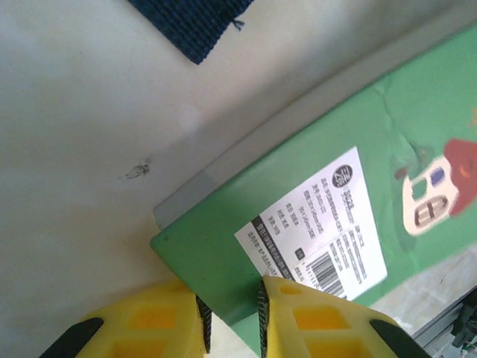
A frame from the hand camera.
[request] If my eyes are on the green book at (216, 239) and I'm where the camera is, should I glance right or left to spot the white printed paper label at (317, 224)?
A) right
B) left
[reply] A
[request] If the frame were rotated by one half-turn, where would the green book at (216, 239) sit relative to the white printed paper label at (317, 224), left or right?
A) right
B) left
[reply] A
